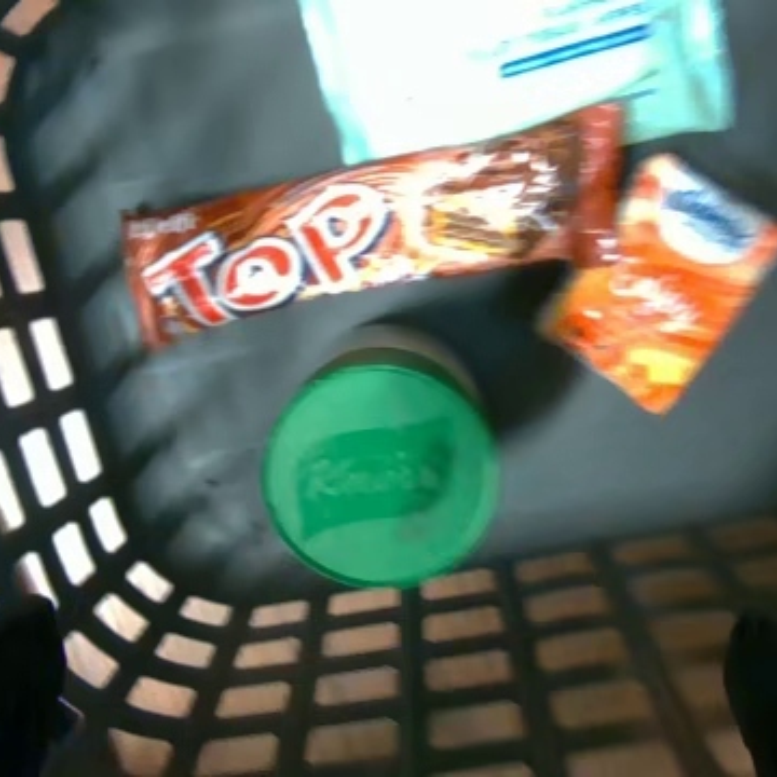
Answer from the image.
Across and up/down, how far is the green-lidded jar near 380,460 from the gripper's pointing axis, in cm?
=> left 0.2, down 2.9
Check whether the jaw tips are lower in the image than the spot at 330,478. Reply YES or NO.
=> YES.
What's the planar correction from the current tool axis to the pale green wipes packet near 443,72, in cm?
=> right 1.8, up 6.5
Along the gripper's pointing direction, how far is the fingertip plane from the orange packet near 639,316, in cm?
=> 15.1
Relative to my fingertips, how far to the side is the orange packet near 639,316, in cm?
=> right 8.4
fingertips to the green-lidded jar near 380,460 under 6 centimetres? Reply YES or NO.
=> NO.
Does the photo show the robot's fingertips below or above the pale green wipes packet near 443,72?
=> Below.
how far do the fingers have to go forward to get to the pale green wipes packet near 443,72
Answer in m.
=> 0.179
